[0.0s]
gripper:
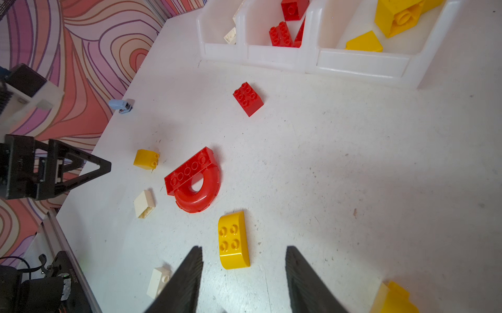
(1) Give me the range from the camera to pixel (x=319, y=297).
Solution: 6.1 centimetres
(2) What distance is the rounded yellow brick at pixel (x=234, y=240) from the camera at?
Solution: 21.9 centimetres
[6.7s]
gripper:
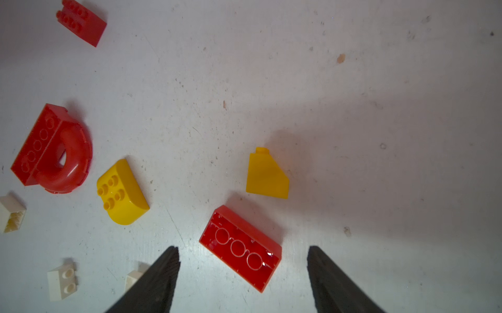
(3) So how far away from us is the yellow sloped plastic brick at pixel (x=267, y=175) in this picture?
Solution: 13.5 centimetres
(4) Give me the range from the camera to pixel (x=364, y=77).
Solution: 14.8 centimetres
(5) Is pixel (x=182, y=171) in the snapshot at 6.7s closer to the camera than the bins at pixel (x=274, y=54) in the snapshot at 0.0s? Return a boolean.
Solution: True
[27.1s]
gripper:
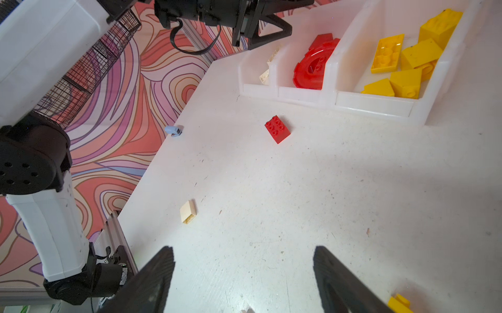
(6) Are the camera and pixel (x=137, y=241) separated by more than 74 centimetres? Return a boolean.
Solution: False
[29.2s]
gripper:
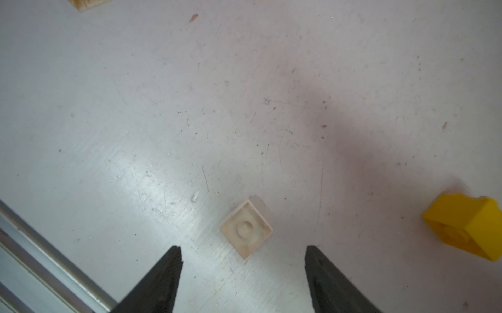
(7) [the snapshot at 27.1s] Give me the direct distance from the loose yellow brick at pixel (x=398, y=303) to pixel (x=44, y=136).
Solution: 47.4 centimetres
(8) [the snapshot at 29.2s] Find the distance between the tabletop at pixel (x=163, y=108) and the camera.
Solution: 15.5 centimetres
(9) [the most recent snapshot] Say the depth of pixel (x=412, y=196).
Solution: 16.0 centimetres
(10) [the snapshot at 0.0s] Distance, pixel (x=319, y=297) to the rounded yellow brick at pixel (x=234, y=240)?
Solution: 17.0 centimetres
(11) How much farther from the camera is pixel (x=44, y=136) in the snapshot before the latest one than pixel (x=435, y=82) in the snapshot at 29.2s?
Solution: 9.7 centimetres
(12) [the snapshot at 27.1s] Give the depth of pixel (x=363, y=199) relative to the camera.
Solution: 23.2 centimetres
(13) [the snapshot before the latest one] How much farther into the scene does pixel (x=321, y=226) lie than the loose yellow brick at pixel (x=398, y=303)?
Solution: 8.8 centimetres
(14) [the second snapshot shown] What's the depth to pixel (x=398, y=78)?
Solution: 14.2 centimetres
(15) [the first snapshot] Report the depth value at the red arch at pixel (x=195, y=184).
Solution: 30.8 centimetres
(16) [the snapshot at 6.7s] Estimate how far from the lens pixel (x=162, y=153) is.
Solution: 19.7 centimetres
